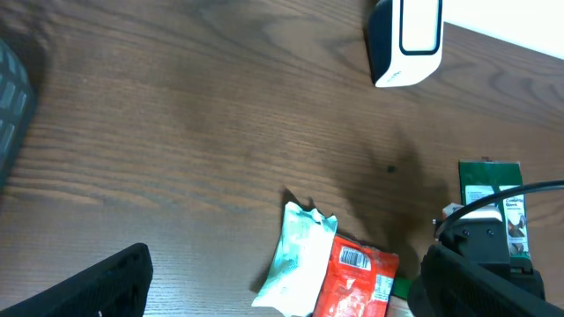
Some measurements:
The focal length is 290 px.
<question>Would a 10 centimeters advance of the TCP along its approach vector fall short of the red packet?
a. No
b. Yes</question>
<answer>b</answer>
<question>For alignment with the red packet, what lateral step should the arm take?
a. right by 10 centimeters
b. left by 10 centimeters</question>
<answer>a</answer>
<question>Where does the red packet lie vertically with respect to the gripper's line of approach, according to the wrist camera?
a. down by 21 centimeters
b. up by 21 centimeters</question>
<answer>a</answer>
